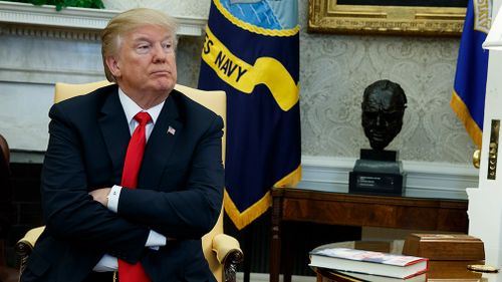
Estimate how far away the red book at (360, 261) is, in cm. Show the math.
Opposite edges: (310, 255), (427, 270)
Actual size: about 33.5 cm
Size in pixels = sqrt((427 - 310)^2 + (270 - 255)^2) = 118 px
Focal length: about 790 px
Depth = focal length * actual size / size in pixels = 790 * 33.5 / 118 = 224.3 cm
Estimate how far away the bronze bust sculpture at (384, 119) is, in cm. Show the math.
Opposite edges: (387, 79), (375, 150)
Actual size: about 36.9 cm
Size in pixels = sqrt((387 - 375)^2 + (150 - 79)^2) = 72 px
Depth = focal length * actual size / size in pixels = 790 * 36.9 / 72 = 404.9 cm
